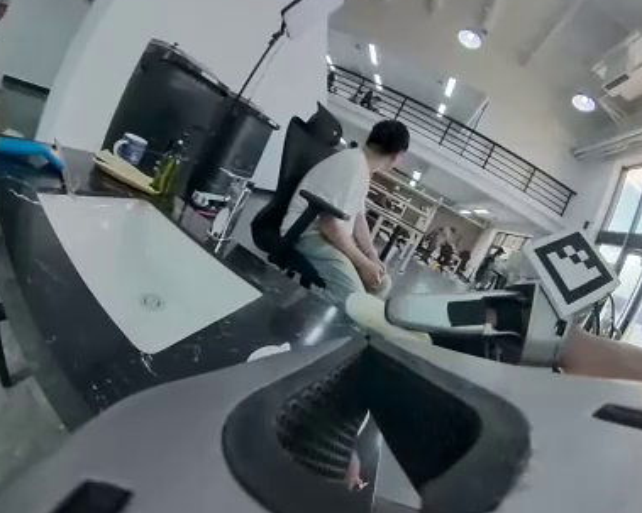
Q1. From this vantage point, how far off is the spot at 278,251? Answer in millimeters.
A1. 1146 millimeters

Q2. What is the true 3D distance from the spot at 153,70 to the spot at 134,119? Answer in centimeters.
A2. 28 centimeters

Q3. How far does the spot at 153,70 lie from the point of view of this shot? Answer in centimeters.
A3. 104 centimeters

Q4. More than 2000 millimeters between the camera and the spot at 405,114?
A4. Yep

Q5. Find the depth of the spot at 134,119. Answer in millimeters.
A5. 1129 millimeters

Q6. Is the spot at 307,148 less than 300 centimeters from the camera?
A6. Yep

